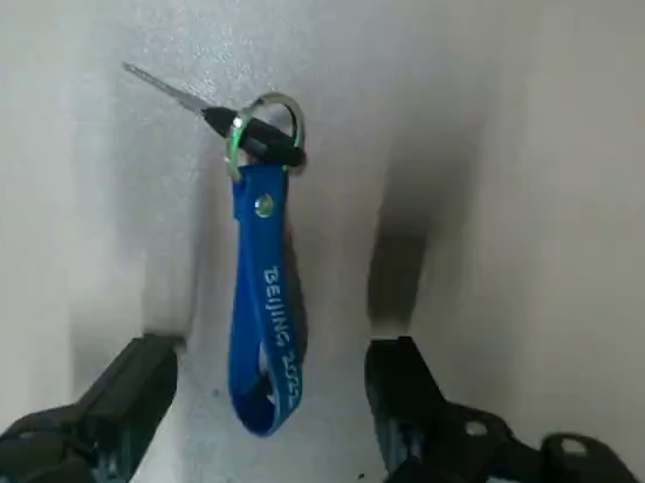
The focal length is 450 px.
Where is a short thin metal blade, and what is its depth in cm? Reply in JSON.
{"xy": [190, 102], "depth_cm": 15.4}
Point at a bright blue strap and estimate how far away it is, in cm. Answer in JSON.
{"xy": [266, 400], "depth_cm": 16.5}
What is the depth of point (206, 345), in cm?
16.7
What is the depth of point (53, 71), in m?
0.149
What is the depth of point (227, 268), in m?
0.163
